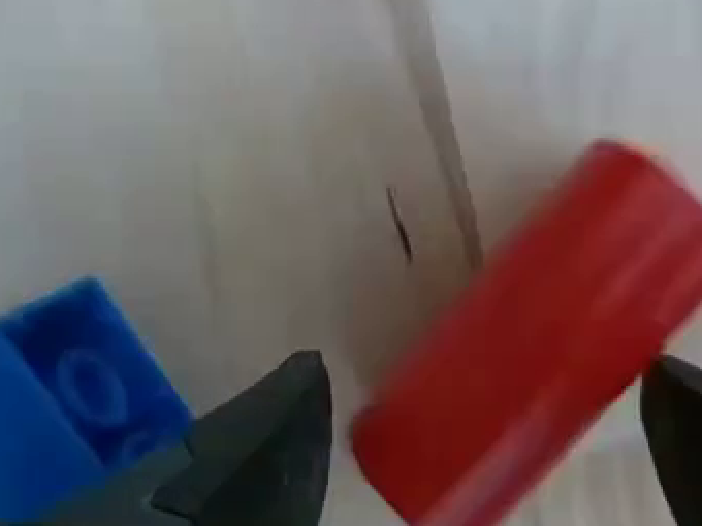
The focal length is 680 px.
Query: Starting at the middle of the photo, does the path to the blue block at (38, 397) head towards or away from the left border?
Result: Towards
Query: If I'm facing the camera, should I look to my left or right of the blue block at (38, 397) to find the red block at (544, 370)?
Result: Left
